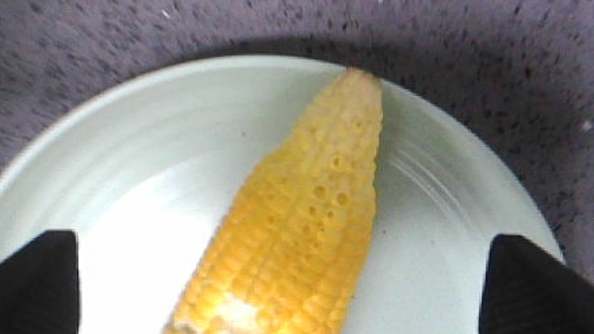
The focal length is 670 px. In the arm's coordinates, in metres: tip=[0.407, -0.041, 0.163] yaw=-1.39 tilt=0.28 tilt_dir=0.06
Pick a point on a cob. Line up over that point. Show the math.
Cob: pixel (276, 299)
Where the gripper would land: (273, 227)
Offset right in the picture ≈ 0.001 m
Offset up in the picture ≈ -0.017 m
Picture right, in the arm's axes = (cos(yaw), sin(yaw)) = (cos(-1.39), sin(-1.39)) = (0.180, -0.984)
Picture up, in the arm's axes = (-sin(yaw), cos(yaw)) = (0.984, 0.180)
Move = offset right × picture right + offset up × picture up = 0.001 × (0.180, -0.984) + (-0.017) × (0.984, 0.180) = (-0.017, -0.004) m
Goal = tip + move = (0.407, -0.041) + (-0.017, -0.004) = (0.390, -0.045) m
Length of the move = √((-0.017)² + (-0.004)²) = 0.017 m
Already lined up (within 0.02 m)? 0.017 < 0.02, so yes
